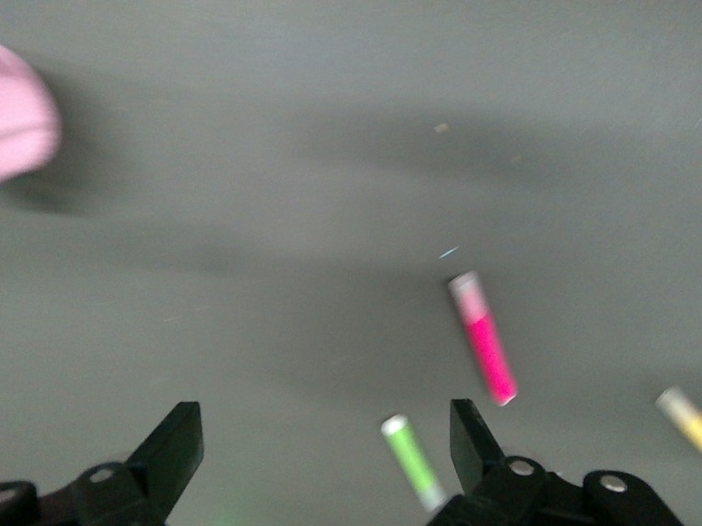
you're the gripper. is the pink marker located at (466, 290) less than 130 mm from your fingertips? (yes/no)
no
